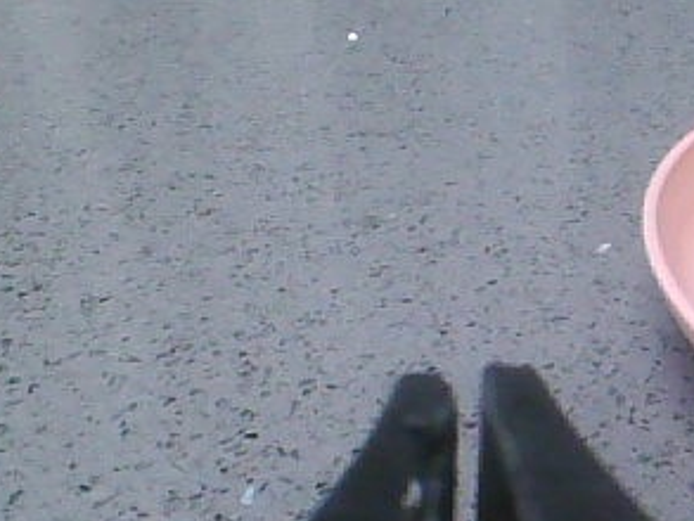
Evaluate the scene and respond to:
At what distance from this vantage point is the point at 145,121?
41.3 centimetres

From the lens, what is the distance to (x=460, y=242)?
0.318 metres

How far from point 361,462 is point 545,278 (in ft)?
0.691

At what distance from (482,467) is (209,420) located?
0.532 feet

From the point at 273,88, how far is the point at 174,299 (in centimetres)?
14.9

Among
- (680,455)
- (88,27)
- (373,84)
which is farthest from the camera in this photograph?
(88,27)

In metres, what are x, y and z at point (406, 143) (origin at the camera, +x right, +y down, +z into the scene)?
(0.019, -0.038, 0.380)

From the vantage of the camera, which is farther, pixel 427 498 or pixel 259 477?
pixel 259 477

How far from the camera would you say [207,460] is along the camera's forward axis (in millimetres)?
248

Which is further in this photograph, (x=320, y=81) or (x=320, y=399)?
(x=320, y=81)

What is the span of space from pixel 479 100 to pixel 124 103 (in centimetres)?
12.9

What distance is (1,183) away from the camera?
0.377 meters

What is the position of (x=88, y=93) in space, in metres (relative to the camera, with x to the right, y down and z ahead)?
(-0.095, -0.062, 0.443)

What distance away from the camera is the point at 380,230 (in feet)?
1.080

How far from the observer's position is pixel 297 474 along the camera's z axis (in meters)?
0.241

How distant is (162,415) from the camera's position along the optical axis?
10.34 inches

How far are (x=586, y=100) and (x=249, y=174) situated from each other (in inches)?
4.78

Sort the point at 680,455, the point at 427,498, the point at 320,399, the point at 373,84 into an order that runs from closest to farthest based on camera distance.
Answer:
the point at 427,498, the point at 680,455, the point at 320,399, the point at 373,84

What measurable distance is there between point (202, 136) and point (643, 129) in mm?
148

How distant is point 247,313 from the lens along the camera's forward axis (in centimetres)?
29.6

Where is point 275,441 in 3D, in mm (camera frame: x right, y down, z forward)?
(-15, 38, 251)

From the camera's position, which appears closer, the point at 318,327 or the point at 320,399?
the point at 320,399

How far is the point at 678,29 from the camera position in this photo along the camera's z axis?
46.0 centimetres
